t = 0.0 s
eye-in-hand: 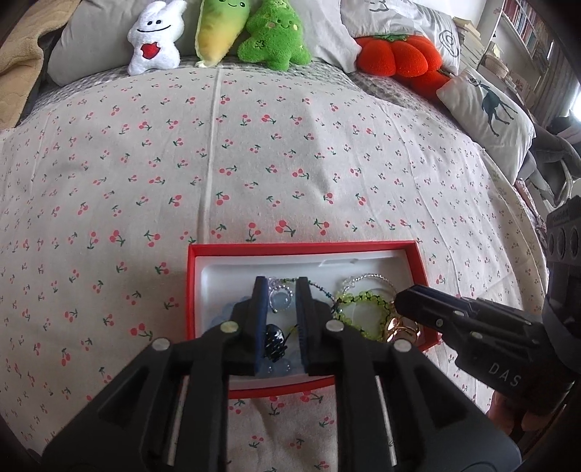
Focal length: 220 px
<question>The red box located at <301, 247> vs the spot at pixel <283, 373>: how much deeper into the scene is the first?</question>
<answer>Just about 3.2 centimetres.</answer>
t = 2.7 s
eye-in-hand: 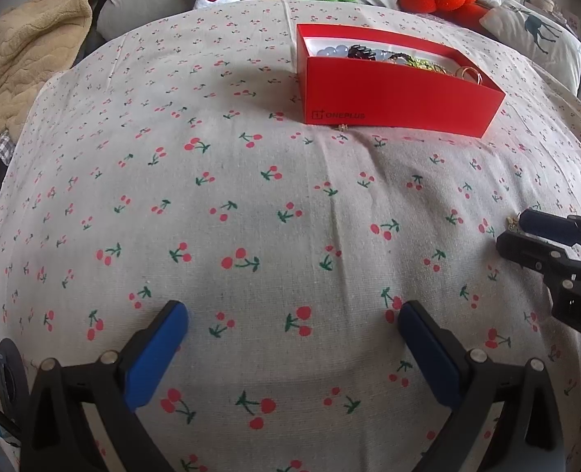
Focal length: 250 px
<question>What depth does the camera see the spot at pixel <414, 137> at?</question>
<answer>It's about 16.9 centimetres away.</answer>
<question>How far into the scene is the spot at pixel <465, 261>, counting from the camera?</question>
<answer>About 11.5 centimetres.</answer>
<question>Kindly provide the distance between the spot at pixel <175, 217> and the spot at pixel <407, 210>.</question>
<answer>Close to 13.1 centimetres.</answer>
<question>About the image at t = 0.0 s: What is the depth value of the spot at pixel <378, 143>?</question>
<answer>It's roughly 29.6 centimetres from the lens.</answer>
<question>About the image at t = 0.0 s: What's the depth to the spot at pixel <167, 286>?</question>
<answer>15.9 centimetres from the camera.</answer>
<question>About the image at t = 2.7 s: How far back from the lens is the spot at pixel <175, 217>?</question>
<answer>Approximately 12.9 centimetres.</answer>
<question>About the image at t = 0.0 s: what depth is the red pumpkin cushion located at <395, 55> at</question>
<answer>Close to 45.1 centimetres.</answer>
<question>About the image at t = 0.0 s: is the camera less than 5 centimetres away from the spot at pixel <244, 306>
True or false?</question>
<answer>false</answer>
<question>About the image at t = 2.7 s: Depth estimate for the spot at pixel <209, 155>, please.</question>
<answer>It's about 15.0 centimetres away.</answer>
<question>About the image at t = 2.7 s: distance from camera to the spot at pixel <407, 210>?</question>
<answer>The camera is 13.4 centimetres from the spot at pixel <407, 210>.</answer>
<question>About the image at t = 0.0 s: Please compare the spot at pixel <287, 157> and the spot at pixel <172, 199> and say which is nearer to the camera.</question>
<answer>The spot at pixel <172, 199>.</answer>
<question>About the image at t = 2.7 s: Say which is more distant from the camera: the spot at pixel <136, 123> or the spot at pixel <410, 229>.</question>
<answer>I'd go with the spot at pixel <136, 123>.</answer>
